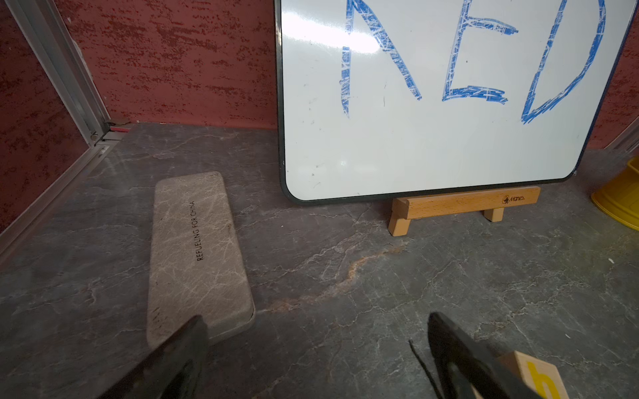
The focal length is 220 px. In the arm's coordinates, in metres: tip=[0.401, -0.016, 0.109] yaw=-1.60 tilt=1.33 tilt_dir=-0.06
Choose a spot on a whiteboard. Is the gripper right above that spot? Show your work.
Whiteboard: at (433, 96)
Where the gripper would land: (299, 385)
Offset right in the picture ≈ 0.111 m
Offset up in the picture ≈ 0.187 m
Picture right, in the arm's axes = (cos(yaw), sin(yaw)) = (cos(-1.60), sin(-1.60)) = (-0.029, -1.000)
Picture up, in the arm's axes = (-sin(yaw), cos(yaw)) = (1.000, -0.029)
Move = offset right × picture right + offset up × picture up = 0.111 × (-0.029, -1.000) + 0.187 × (1.000, -0.029) = (0.184, -0.116) m
Target = tip + move = (0.401, -0.016) + (0.184, -0.116) = (0.585, -0.132) m
Distance to move = √(0.184² + (-0.116)²) = 0.218 m
Lined up (within 0.02 m)? 0.218 ≥ 0.02, so no
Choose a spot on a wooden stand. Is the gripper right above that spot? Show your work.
Wooden stand: at (411, 208)
Where the gripper would land: (299, 385)
Offset right in the picture ≈ 0.101 m
Offset up in the picture ≈ 0.125 m
Picture right, in the arm's axes = (cos(yaw), sin(yaw)) = (cos(-1.60), sin(-1.60)) = (-0.029, -1.000)
Picture up, in the arm's axes = (-sin(yaw), cos(yaw)) = (1.000, -0.029)
Move = offset right × picture right + offset up × picture up = 0.101 × (-0.029, -1.000) + 0.125 × (1.000, -0.029) = (0.122, -0.105) m
Target = tip + move = (0.401, -0.016) + (0.122, -0.105) = (0.523, -0.121) m
Distance to move = √(0.122² + (-0.105)²) = 0.161 m
Lined up (within 0.02 m)? 0.161 ≥ 0.02, so no
